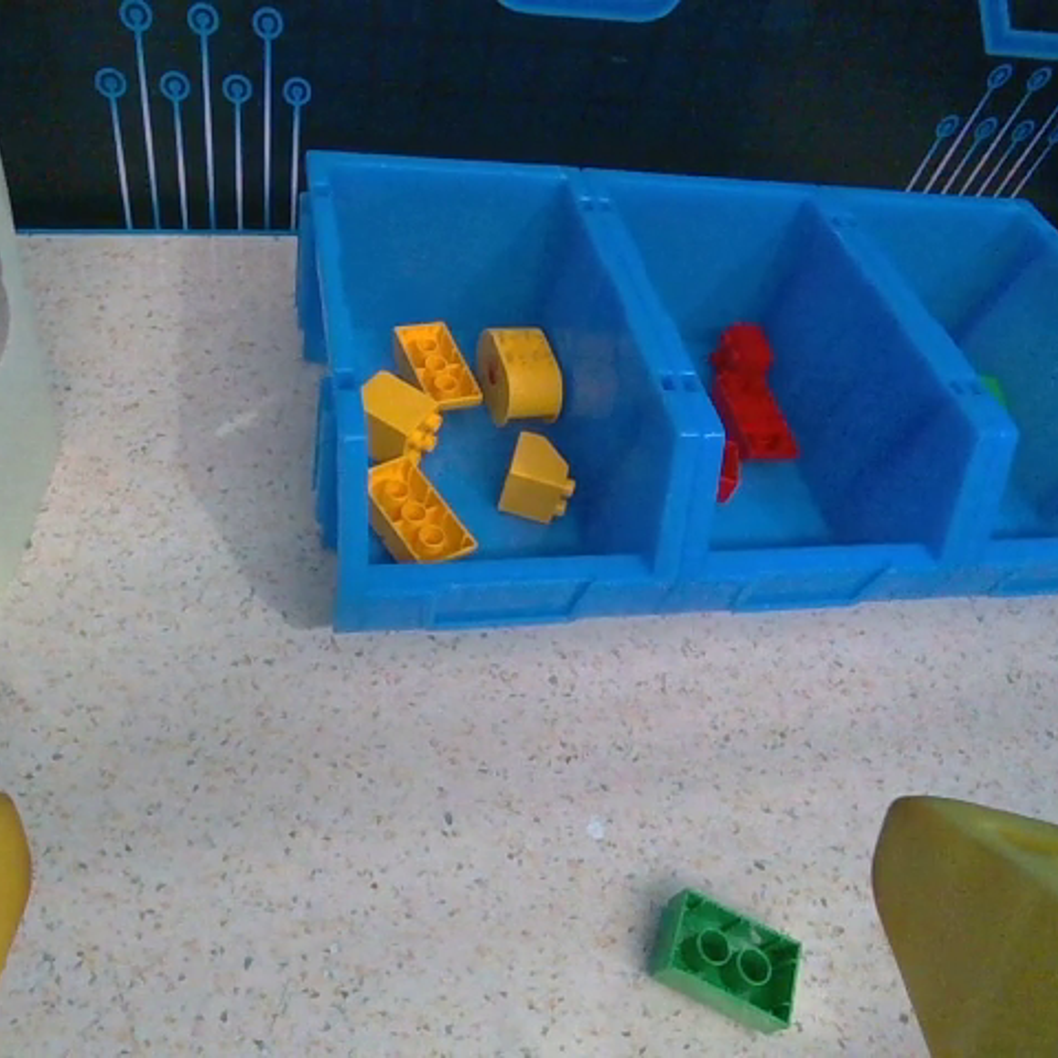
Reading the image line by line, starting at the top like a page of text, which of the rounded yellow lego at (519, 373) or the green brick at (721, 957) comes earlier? the rounded yellow lego
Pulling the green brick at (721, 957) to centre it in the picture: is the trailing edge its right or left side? right
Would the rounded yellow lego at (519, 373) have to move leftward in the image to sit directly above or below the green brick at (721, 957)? no
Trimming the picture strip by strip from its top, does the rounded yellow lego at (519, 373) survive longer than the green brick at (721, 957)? no
